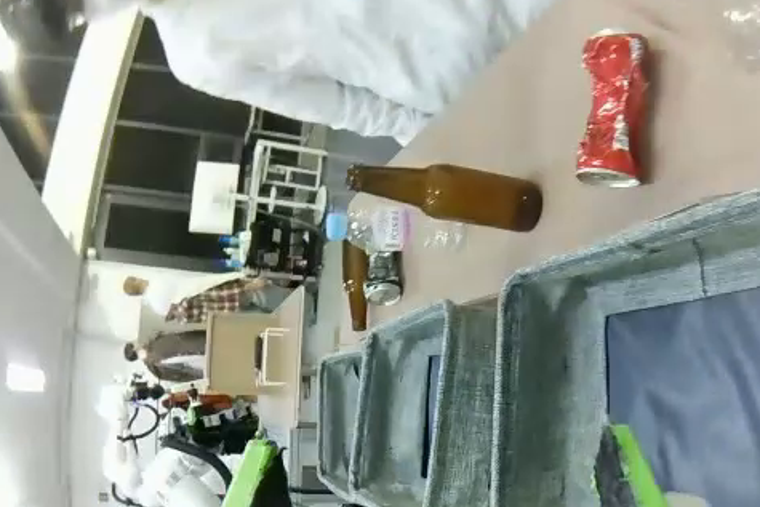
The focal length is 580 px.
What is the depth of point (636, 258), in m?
0.36
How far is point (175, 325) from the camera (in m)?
4.18
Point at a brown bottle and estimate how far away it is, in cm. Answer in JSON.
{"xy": [450, 192], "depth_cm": 52.2}
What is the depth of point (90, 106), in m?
4.58
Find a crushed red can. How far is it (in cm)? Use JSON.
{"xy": [613, 56], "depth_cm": 41.6}
